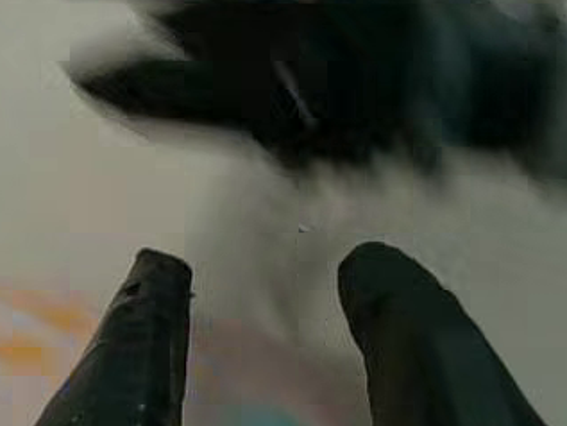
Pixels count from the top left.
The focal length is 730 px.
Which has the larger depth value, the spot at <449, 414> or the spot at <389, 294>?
My answer is the spot at <389, 294>.
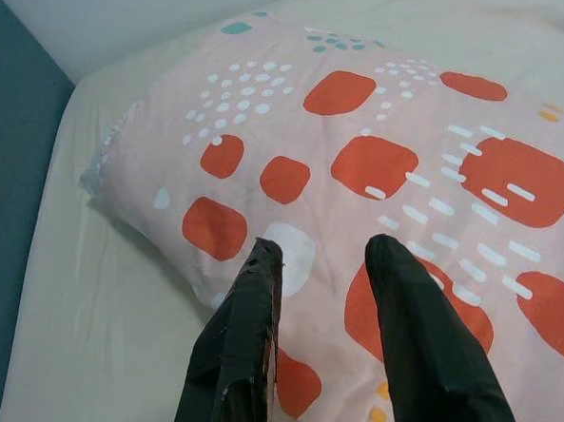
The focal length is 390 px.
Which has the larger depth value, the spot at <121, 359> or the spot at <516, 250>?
My answer is the spot at <121, 359>.
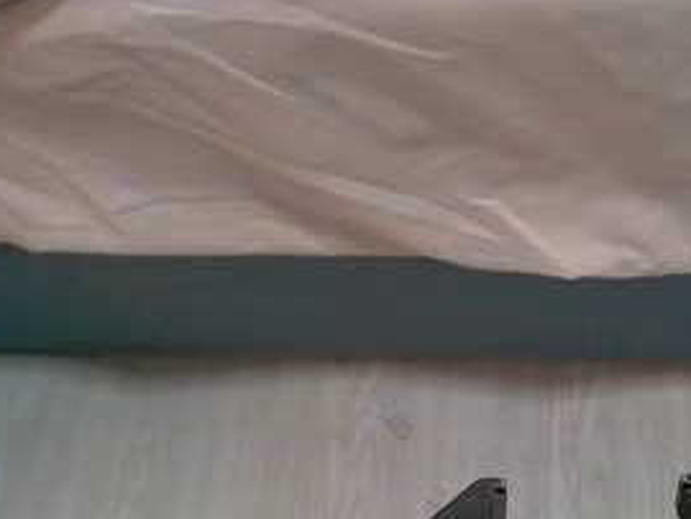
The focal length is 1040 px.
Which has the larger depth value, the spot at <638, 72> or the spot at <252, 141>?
My answer is the spot at <252, 141>.
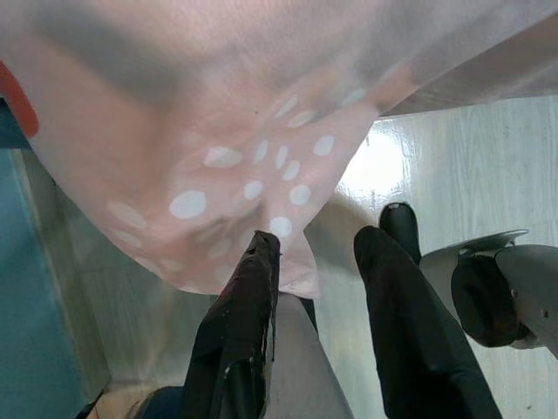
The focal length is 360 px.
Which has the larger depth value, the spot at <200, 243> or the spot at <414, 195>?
My answer is the spot at <414, 195>.
